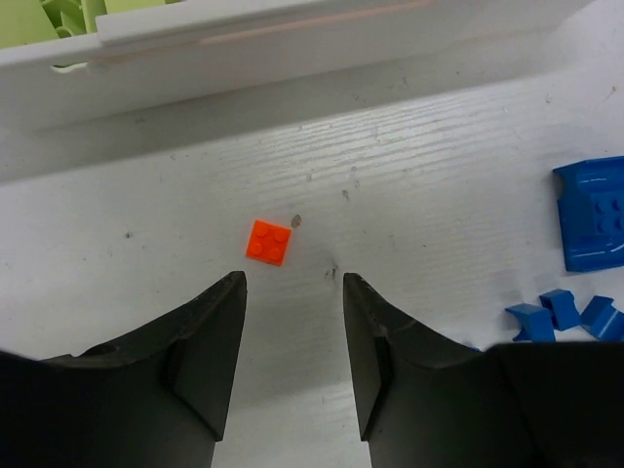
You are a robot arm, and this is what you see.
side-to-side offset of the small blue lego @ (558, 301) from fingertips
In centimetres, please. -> 11.3 centimetres right
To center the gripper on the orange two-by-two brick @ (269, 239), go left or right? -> left
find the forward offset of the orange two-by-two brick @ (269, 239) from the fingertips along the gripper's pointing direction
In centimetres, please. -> 2.0 centimetres
